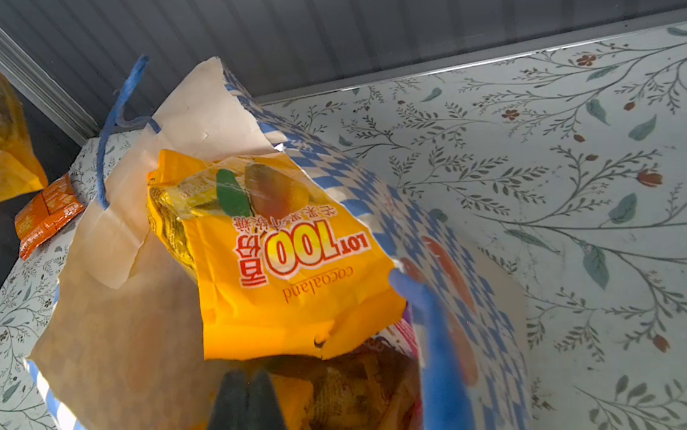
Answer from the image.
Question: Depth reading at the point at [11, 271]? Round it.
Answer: The depth is 0.66 m.

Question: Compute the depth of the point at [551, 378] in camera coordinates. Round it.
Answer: Around 0.37 m.

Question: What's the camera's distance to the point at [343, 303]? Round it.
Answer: Roughly 0.21 m from the viewpoint.

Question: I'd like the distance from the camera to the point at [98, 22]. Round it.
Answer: Depth: 0.59 m.

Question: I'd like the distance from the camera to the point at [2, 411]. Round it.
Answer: Estimated at 0.51 m.

